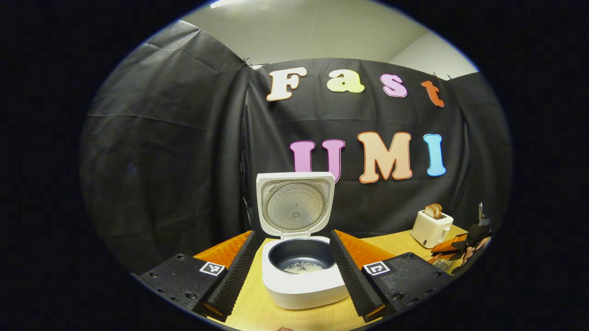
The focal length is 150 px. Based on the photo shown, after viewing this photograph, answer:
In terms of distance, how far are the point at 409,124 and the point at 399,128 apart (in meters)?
0.097

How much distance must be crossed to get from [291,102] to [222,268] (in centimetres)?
100.1

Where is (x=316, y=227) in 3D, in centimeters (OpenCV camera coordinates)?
(7.8, 23.3, 45.3)

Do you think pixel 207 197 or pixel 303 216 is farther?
pixel 207 197

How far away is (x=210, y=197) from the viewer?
56.5 centimetres

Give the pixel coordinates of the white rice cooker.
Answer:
(302,288)

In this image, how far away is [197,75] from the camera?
426 mm

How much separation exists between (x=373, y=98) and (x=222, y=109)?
919mm

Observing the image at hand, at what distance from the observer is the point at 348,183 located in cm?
79.2

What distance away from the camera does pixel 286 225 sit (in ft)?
1.429

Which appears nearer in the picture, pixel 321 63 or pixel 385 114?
pixel 385 114

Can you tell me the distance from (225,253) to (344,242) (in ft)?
0.337

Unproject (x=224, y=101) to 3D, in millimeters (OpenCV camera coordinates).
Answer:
(-388, -418, 690)

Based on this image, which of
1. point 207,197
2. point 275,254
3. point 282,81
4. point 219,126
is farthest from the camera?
point 282,81

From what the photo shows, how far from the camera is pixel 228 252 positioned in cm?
9.3

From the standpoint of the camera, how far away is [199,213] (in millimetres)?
479

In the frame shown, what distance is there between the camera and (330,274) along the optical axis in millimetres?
255

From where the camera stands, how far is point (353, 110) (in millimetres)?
782
